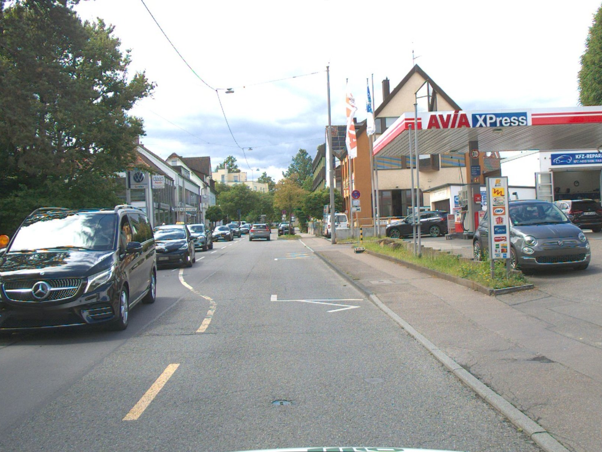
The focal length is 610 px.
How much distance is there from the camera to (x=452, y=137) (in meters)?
23.6

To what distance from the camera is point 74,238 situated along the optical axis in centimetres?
1108

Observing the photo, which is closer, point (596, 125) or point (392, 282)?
point (392, 282)

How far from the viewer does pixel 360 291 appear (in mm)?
13974

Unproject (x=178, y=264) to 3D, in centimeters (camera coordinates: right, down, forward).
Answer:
(-453, 136, 2265)

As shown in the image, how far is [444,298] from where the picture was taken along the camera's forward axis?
1122 centimetres

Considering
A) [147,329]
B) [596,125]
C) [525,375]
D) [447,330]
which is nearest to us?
[525,375]

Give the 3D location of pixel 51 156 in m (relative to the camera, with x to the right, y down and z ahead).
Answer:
(-8.31, -2.22, 20.59)

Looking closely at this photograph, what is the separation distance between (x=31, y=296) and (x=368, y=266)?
12.2 m

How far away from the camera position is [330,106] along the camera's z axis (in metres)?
39.9

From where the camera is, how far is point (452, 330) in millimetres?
8418

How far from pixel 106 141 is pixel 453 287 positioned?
22.2 metres

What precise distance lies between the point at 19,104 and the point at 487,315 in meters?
21.1

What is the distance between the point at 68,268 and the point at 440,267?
933 cm

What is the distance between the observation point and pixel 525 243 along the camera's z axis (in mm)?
12533

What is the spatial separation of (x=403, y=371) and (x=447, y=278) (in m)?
8.04

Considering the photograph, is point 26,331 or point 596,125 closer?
point 26,331

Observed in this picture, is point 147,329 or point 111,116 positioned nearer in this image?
point 147,329

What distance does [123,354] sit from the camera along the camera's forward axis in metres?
7.58

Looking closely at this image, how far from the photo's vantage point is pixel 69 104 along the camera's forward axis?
21.8 metres

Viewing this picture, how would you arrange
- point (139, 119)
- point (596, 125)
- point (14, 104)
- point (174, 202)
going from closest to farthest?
point (596, 125) < point (14, 104) < point (139, 119) < point (174, 202)

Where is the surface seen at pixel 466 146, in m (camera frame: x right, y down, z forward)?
(7.29, -3.33, 26.49)

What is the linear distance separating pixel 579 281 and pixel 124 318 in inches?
332
